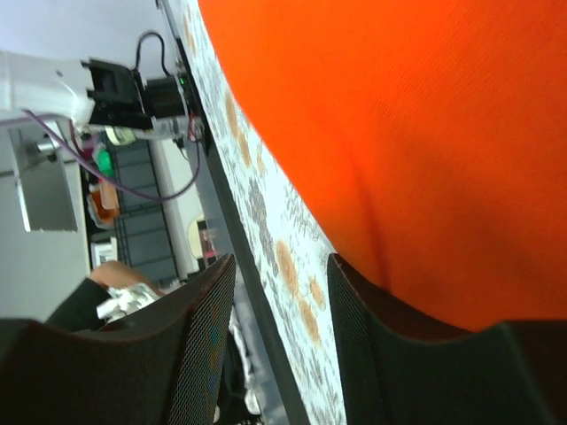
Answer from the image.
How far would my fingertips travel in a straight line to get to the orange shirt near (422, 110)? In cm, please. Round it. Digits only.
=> 8
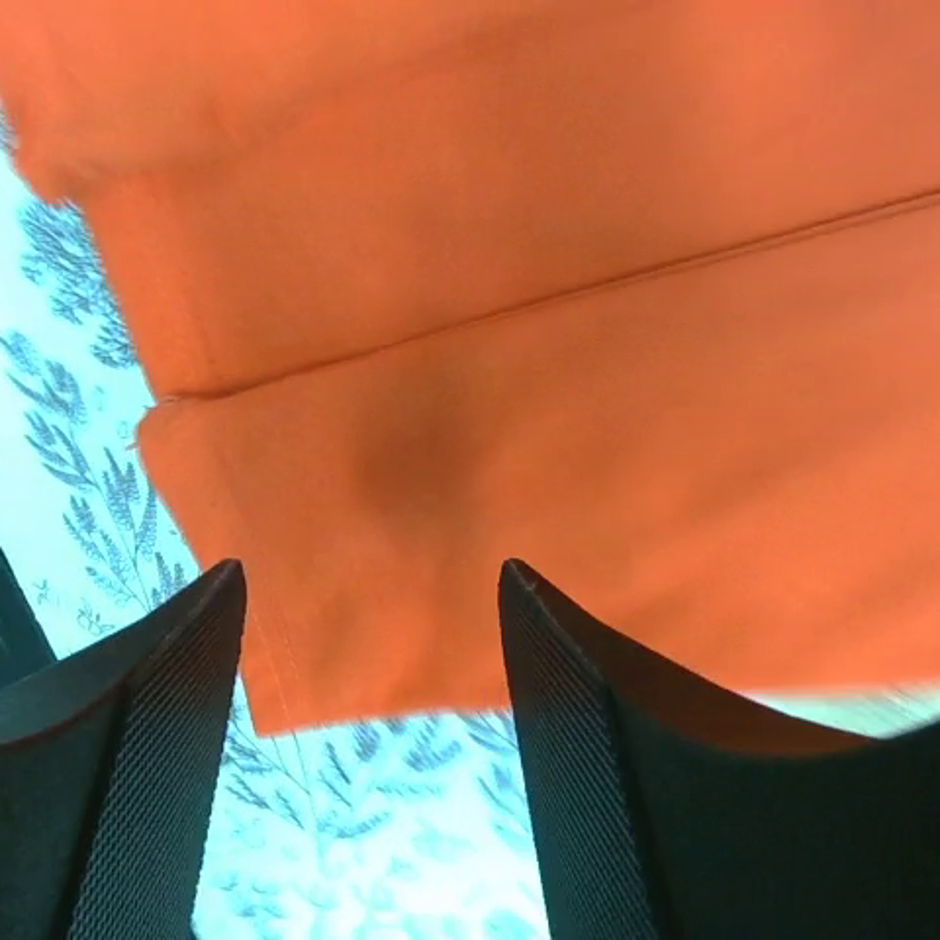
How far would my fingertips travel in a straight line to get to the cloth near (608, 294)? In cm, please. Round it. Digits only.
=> 7
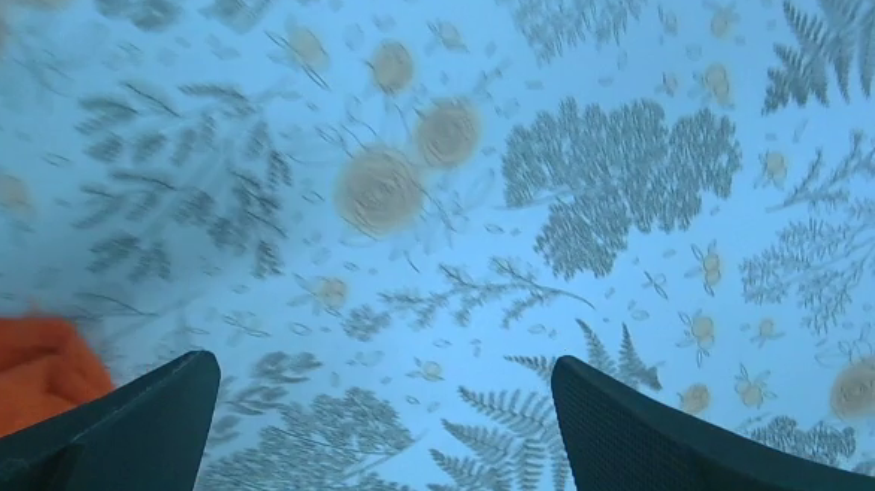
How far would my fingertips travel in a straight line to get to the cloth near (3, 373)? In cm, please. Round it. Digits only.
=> 18
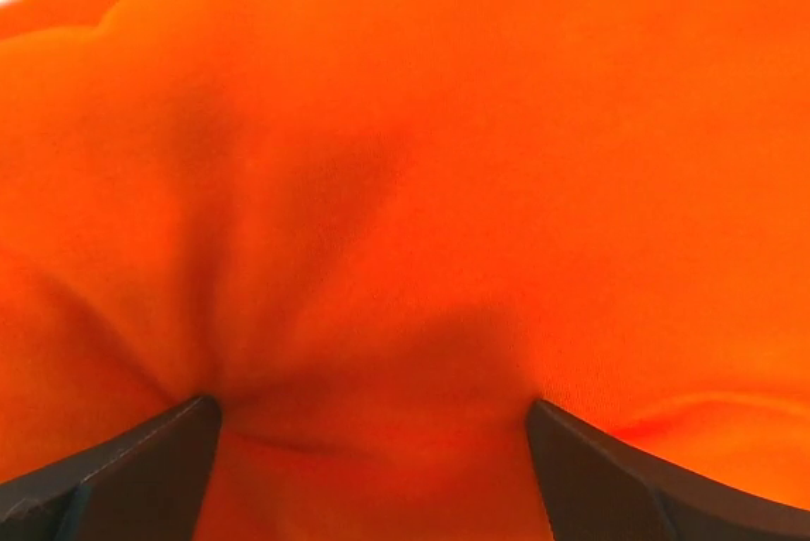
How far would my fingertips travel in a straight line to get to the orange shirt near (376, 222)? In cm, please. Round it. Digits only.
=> 5
